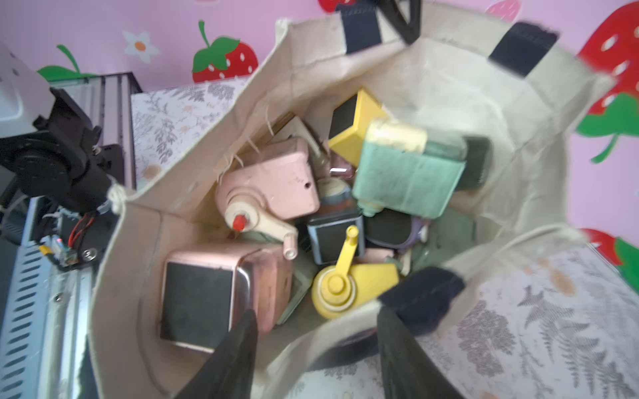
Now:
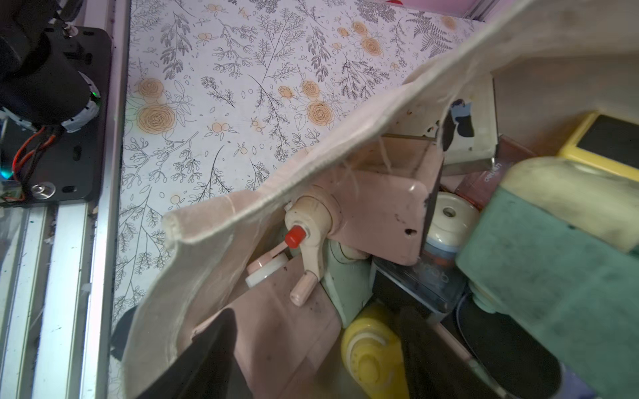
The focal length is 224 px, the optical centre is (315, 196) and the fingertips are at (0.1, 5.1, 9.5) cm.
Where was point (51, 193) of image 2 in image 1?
[95, 255]
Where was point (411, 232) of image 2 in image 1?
[309, 185]
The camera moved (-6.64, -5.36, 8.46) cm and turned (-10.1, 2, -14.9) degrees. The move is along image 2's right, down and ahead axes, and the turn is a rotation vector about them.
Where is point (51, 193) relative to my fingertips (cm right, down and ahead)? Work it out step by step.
In image 1: (95, 255)
Lens distortion: small, but non-square pixels can throw off triangulation
Depth ≈ 20.3 cm
Right of the camera = (x - centre x) · depth / focal length = (51 - 315) · 20.3 / 224 = -23.9 cm
Down from the camera = (y - centre y) · depth / focal length = (193 - 196) · 20.3 / 224 = -0.3 cm
Offset = (right, down, depth) - fingertips = (-23.9, -0.3, 20.3) - (0.1, 5.1, 9.5) = (-24.0, -5.4, 10.8) cm
Between the fingers? no
